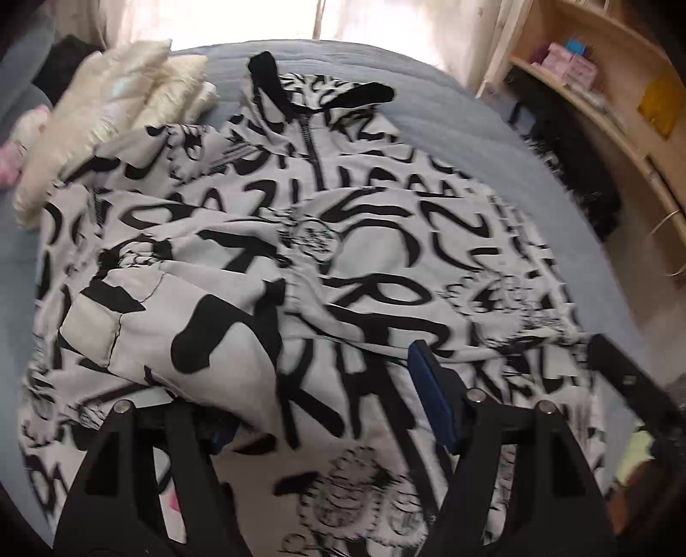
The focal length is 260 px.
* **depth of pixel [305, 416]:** 15.8 cm
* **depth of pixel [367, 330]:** 20.0 cm
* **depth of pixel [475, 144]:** 47.7 cm
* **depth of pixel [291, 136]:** 33.8 cm
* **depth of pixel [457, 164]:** 40.9 cm
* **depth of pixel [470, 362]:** 20.1 cm
